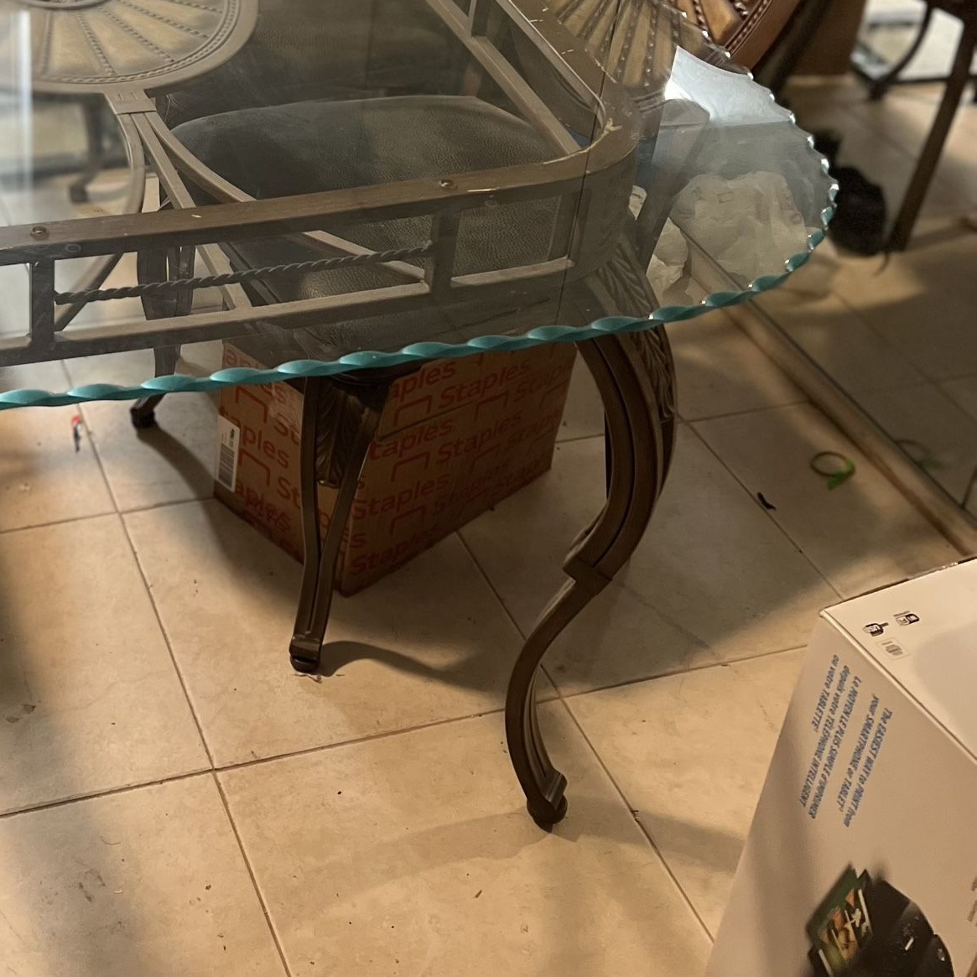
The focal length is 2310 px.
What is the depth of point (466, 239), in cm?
202.7
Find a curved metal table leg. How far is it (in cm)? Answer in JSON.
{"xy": [605, 536], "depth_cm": 222.2}
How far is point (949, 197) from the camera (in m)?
3.202
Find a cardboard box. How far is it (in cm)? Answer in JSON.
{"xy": [409, 454], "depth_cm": 254.2}
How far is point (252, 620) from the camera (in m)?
2.576
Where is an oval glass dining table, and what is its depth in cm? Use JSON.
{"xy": [111, 123], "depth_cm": 241.9}
